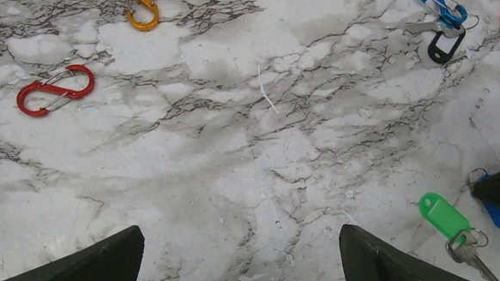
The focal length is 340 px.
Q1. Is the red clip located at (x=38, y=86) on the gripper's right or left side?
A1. left

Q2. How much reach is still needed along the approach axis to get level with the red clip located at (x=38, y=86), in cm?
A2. 11.5 cm

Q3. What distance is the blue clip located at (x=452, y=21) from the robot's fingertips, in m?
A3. 0.282 m

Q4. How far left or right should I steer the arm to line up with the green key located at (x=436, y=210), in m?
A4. right 0.149 m

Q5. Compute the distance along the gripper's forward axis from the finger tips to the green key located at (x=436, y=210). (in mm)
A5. 74 mm

